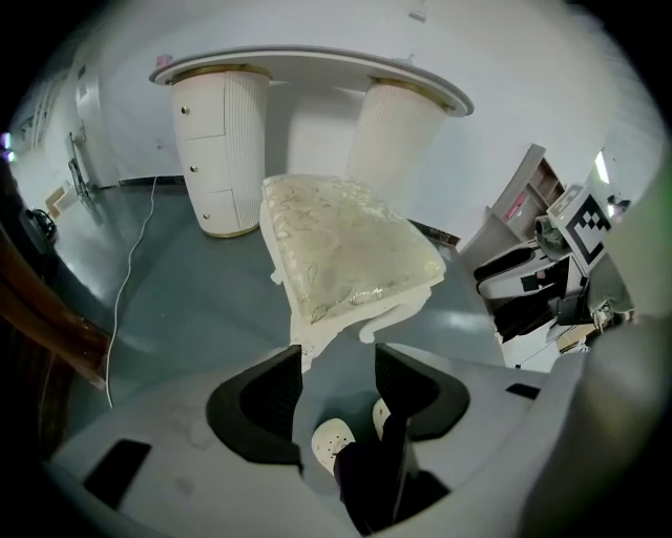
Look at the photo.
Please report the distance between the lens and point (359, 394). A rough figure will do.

0.41 metres.

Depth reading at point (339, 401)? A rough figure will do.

0.38 metres.

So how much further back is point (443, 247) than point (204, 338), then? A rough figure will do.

0.70 metres.

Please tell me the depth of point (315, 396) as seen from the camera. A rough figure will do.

0.38 metres.

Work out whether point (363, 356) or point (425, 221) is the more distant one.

Point (425, 221).

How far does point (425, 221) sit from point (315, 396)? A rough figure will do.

1.21 metres.

